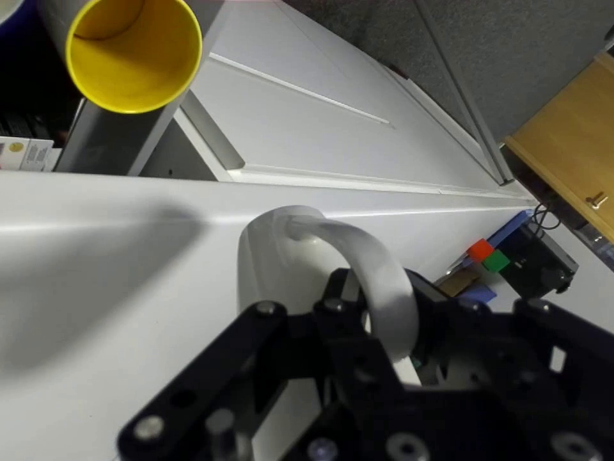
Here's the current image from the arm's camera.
Please report the distance between the lens and the spot at pixel (387, 410). A rough figure will do.
Answer: 79 mm
How far does the camera sit from the spot at pixel (458, 154)? A rough figure will do.
Answer: 1193 mm
Say the depth of the spot at pixel (187, 104). A rough figure will do.
Answer: 390 mm
